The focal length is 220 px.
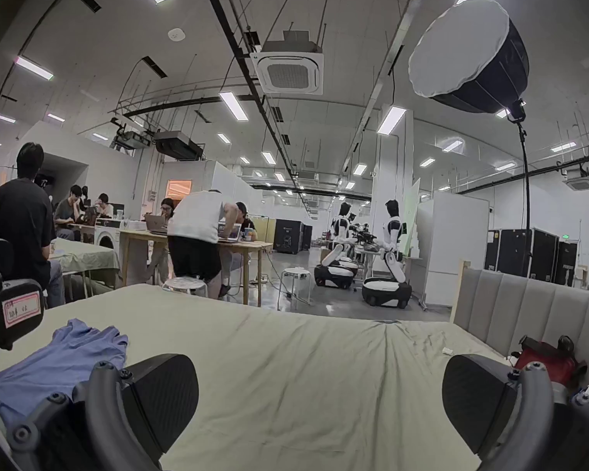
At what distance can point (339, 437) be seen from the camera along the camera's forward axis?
1.069ft

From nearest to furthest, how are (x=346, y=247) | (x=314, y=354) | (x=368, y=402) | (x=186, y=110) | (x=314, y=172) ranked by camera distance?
(x=368, y=402) < (x=314, y=354) < (x=346, y=247) < (x=186, y=110) < (x=314, y=172)

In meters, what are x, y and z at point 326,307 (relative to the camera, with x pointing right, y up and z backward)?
(0.409, -0.928, -2.721)

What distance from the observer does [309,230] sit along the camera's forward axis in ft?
27.569

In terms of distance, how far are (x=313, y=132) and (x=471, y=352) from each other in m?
8.345

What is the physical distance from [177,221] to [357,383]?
160.7cm

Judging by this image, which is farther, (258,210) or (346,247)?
(258,210)

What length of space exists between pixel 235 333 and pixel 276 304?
6.367 ft

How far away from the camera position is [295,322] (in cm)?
99.8

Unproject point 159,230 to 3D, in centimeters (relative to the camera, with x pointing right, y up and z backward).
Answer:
(-158.7, 7.9, -229.1)

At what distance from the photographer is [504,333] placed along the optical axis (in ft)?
1.876

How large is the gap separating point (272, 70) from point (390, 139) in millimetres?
4353

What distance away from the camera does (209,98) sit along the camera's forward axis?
4190mm

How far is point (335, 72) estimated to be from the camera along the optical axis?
178.59 inches

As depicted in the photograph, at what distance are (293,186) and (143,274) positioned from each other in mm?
6986

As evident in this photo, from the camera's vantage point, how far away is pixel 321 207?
8.484 meters

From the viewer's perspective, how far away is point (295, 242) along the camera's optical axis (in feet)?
26.551

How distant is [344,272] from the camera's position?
3.739 metres

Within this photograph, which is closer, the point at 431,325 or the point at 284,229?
the point at 431,325

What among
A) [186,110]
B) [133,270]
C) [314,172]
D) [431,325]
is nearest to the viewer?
[431,325]

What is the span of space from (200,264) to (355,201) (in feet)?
24.546

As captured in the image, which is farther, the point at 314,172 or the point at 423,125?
the point at 314,172

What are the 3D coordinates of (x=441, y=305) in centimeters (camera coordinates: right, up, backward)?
(218.4, -103.5, -267.4)
